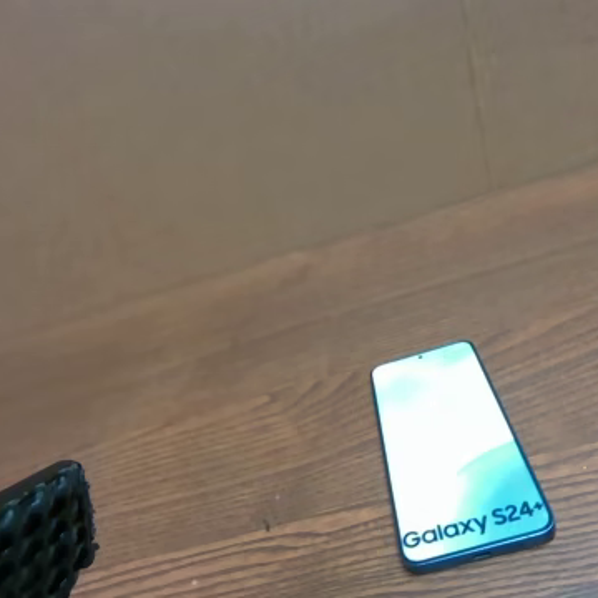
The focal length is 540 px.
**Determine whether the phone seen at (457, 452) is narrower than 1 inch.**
No.

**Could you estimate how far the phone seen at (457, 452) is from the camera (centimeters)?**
30.0

